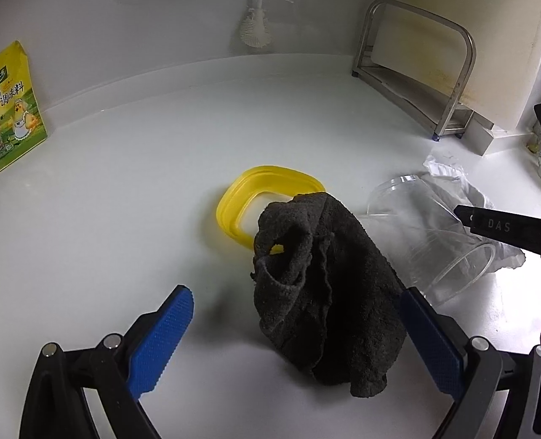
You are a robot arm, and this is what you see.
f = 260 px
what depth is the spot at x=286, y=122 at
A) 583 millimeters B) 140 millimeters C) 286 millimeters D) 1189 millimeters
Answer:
C
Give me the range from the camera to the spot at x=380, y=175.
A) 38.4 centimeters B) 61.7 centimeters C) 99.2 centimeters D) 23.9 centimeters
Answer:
D
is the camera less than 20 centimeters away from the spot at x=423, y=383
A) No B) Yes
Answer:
B
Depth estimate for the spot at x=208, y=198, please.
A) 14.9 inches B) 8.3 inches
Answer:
B
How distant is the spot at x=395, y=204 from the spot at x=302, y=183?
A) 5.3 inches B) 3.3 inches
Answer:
B
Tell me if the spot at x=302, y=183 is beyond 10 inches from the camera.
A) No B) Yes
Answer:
A
